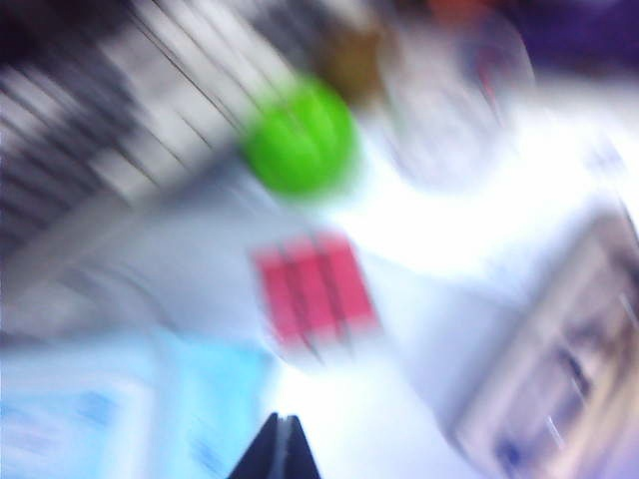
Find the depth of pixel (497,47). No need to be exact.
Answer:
I'd estimate 35 centimeters.
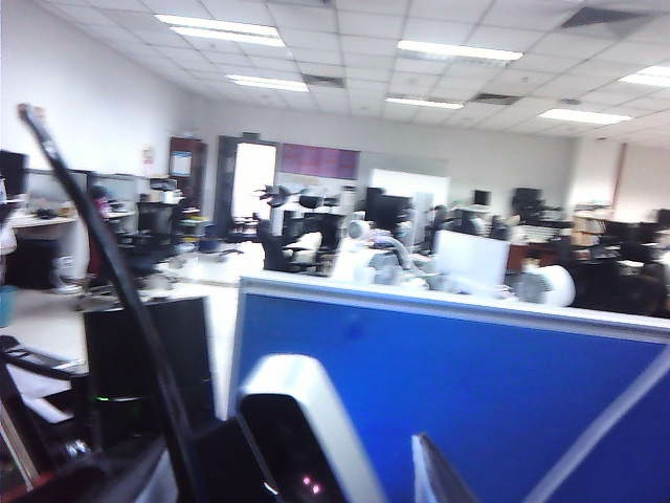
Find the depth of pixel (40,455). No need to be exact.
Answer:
I'd estimate 15 centimeters.
